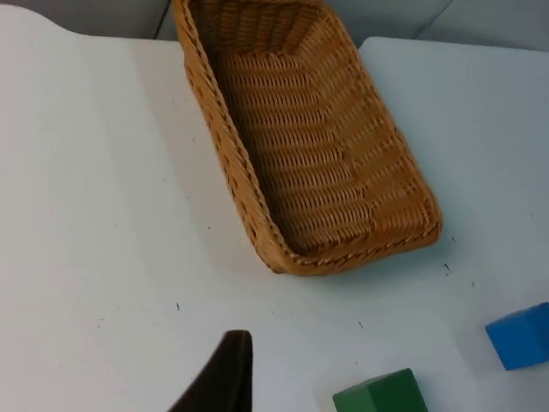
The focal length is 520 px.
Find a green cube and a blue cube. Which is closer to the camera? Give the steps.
Green cube: pixel (382, 396), depth ≈ 40.6 cm
Blue cube: pixel (522, 336), depth ≈ 53.0 cm
Compare the depths: 40.6 < 53.0
Answer: green cube
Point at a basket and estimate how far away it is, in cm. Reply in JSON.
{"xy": [309, 146], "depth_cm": 55.5}
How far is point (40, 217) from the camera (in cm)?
40.1
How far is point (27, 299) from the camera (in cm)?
37.0
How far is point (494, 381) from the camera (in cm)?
53.5
